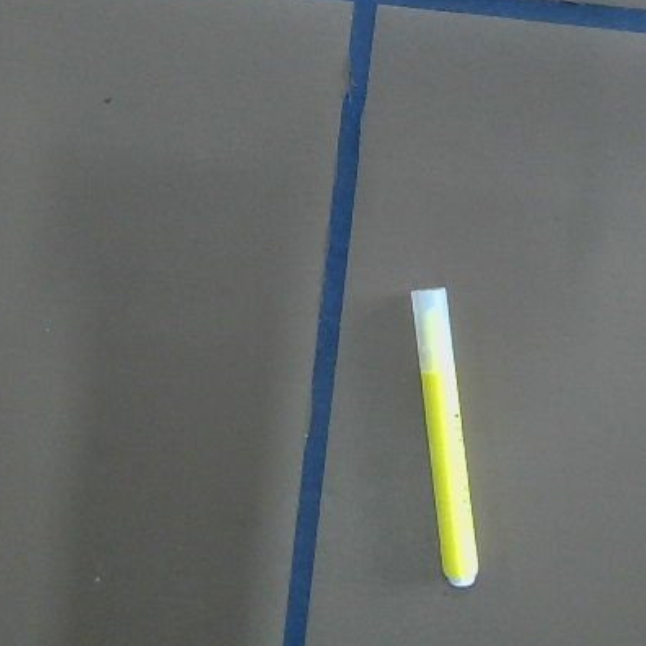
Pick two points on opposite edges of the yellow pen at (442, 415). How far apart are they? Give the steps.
True size ≈ 13.3 cm
Edge pixels: (428, 289), (462, 585)
Apparent size = sqrt((462 - 428)^2 + (585 - 289)^2) = 298 px
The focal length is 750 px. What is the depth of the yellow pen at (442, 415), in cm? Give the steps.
Depth = focal length * true size / apparent size = 750 * 13.3 / 298 = 33.5 cm
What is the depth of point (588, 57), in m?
0.334
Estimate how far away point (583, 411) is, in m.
0.341
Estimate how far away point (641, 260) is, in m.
0.338
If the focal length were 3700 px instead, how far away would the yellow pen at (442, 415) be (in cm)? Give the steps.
Depth = focal length * true size / apparent size = 3700 * 13.3 / 298 = 165.1 cm
